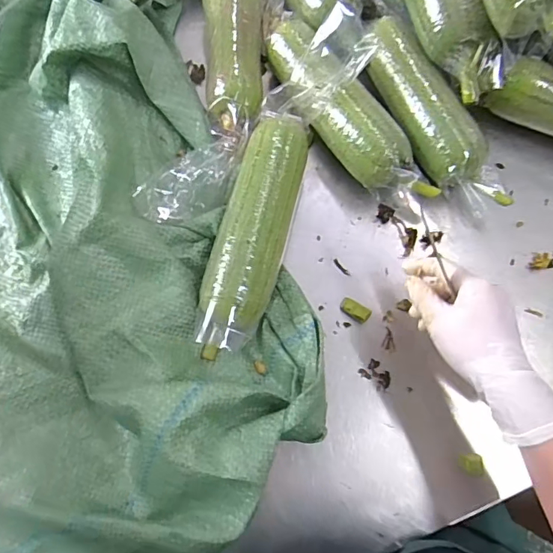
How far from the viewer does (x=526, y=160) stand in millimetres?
512

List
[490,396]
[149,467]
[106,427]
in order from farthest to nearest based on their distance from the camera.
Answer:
[106,427] → [149,467] → [490,396]

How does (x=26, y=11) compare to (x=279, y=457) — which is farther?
(x=26, y=11)

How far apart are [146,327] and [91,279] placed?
0.212 ft

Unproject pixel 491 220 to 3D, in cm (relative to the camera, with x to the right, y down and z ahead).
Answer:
(22.6, -5.9, 50.4)

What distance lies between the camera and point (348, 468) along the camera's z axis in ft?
1.480

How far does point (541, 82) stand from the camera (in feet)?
1.521

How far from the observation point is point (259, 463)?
0.394 metres

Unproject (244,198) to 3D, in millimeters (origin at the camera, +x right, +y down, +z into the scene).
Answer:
(-30, -72, 446)

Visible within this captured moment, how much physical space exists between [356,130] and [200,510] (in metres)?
0.367

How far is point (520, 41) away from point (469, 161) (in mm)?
106

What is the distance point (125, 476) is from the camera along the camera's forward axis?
424 mm

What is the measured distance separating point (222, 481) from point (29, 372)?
0.205m

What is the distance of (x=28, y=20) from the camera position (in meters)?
0.522

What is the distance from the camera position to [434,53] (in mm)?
457

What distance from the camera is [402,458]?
17.52 inches

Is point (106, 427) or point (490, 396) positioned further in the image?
point (106, 427)

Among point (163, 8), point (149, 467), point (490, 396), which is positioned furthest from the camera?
point (163, 8)

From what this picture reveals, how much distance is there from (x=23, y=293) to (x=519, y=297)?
19.55 inches

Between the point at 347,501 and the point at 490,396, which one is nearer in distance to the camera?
the point at 490,396

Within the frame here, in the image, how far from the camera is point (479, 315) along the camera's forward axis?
13.97 inches

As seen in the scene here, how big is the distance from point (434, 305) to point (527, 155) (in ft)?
0.819

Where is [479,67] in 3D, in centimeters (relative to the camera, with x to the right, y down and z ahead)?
(19.1, -19.7, 45.2)
